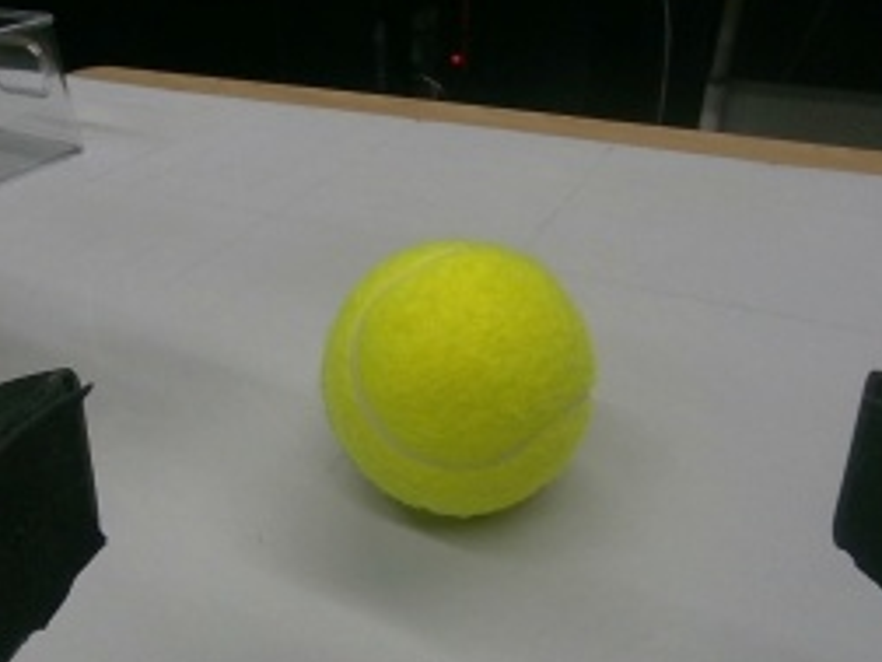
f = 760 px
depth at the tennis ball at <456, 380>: 16 centimetres
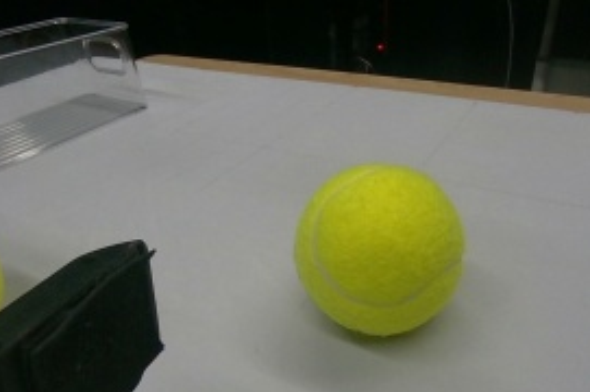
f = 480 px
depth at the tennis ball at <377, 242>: 16 centimetres
